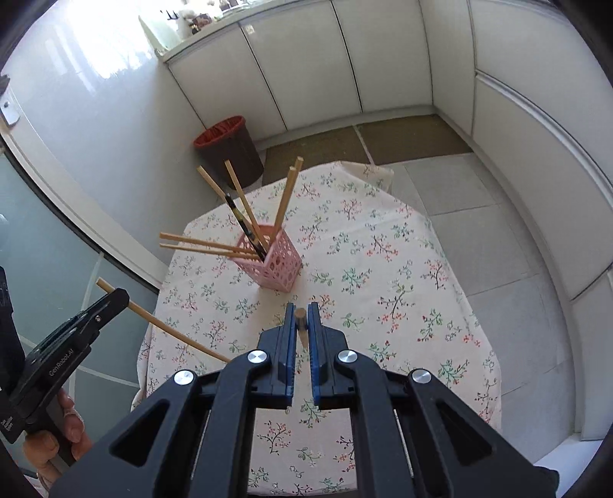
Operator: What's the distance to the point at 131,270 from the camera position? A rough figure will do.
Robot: About 46 cm.
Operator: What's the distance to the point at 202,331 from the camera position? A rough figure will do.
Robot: About 42 cm.
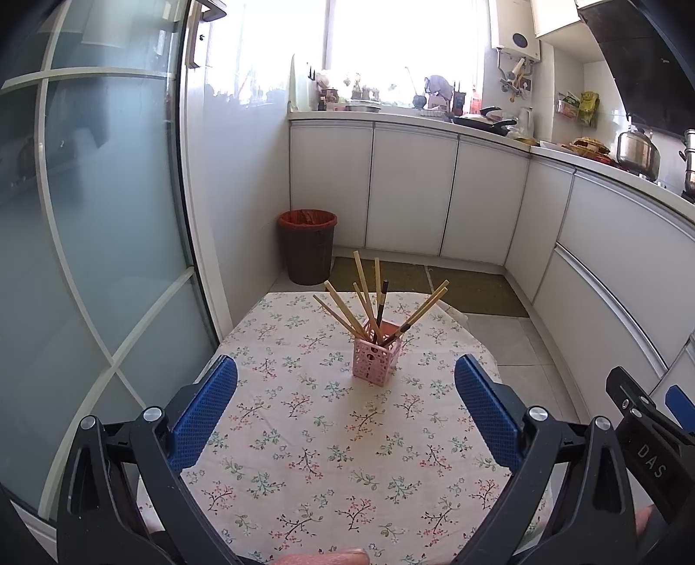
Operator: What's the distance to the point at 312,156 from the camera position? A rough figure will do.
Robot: About 119 cm.
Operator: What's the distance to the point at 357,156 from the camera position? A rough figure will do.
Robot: About 117 cm.
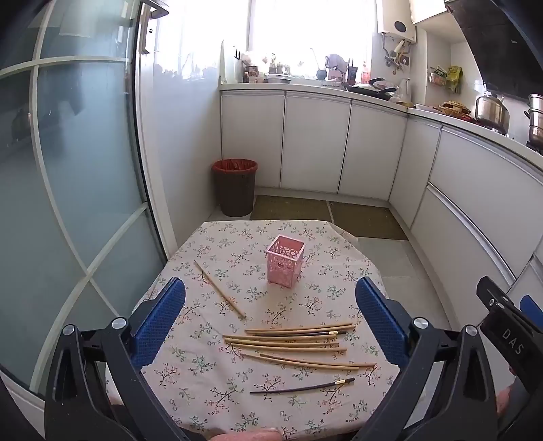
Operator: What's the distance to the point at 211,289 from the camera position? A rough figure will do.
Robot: About 49 cm.
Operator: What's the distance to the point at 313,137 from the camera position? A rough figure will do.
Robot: About 121 cm.
